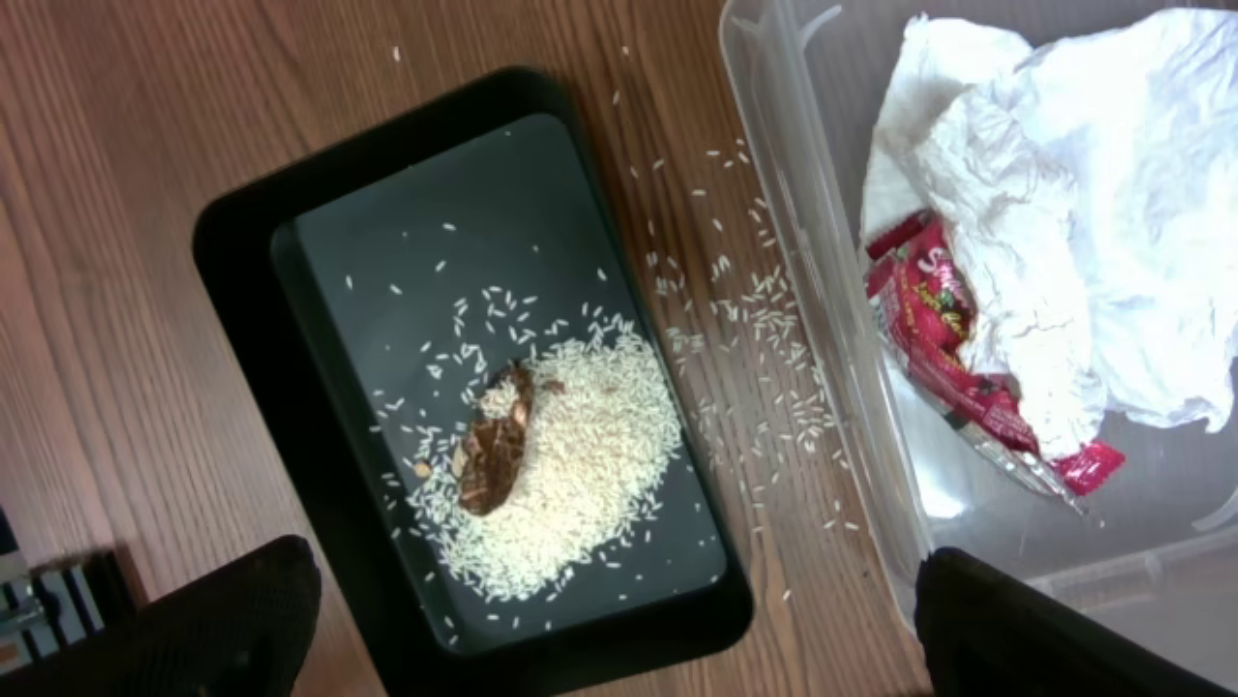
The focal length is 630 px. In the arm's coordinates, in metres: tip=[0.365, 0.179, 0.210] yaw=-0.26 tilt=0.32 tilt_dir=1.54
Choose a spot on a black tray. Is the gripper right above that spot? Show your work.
Black tray: at (478, 165)
Where the gripper would land: (654, 359)
Offset right in the image ≈ -0.084 m
Offset up in the image ≈ 0.091 m
Image right, in the arm's axes = (cos(yaw), sin(yaw)) = (cos(-0.26), sin(-0.26)) = (0.966, -0.257)
Image up, in the arm's axes = (-sin(yaw), cos(yaw)) = (0.257, 0.966)
Move = offset right × image right + offset up × image up = -0.084 × (0.966, -0.257) + 0.091 × (0.257, 0.966) = (-0.058, 0.109) m
Goal = tip + move = (0.365, 0.179) + (-0.058, 0.109) = (0.307, 0.288) m
Distance to move = √((-0.058)² + 0.109²) = 0.123 m
Lined up (within 0.02 m)? 0.123 ≥ 0.02, so no
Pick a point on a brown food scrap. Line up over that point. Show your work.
Brown food scrap: at (496, 434)
Where the gripper would land: (654, 359)
Offset right in the image ≈ -0.073 m
Offset up in the image ≈ -0.034 m
Image right, in the arm's axes = (cos(yaw), sin(yaw)) = (cos(-0.26), sin(-0.26)) = (0.966, -0.257)
Image up, in the arm's axes = (-sin(yaw), cos(yaw)) = (0.257, 0.966)
Move = offset right × image right + offset up × image up = -0.073 × (0.966, -0.257) + (-0.034) × (0.257, 0.966) = (-0.079, -0.014) m
Goal = tip + move = (0.365, 0.179) + (-0.079, -0.014) = (0.286, 0.165) m
Distance to move = √((-0.079)² + (-0.014)²) = 0.080 m
Lined up before the move (within 0.02 m)? 0.080 ≥ 0.02, so no
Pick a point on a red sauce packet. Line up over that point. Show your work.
Red sauce packet: at (921, 301)
Where the gripper would land: (654, 359)
Offset right in the image ≈ 0.113 m
Offset up in the image ≈ 0.032 m
Image right, in the arm's axes = (cos(yaw), sin(yaw)) = (cos(-0.26), sin(-0.26)) = (0.966, -0.257)
Image up, in the arm's axes = (-sin(yaw), cos(yaw)) = (0.257, 0.966)
Move = offset right × image right + offset up × image up = 0.113 × (0.966, -0.257) + 0.032 × (0.257, 0.966) = (0.117, 0.002) m
Goal = tip + move = (0.365, 0.179) + (0.117, 0.002) = (0.482, 0.181) m
Distance to move = √(0.117² + 0.002²) = 0.117 m
Lined up before the move (within 0.02 m)? 0.117 ≥ 0.02, so no
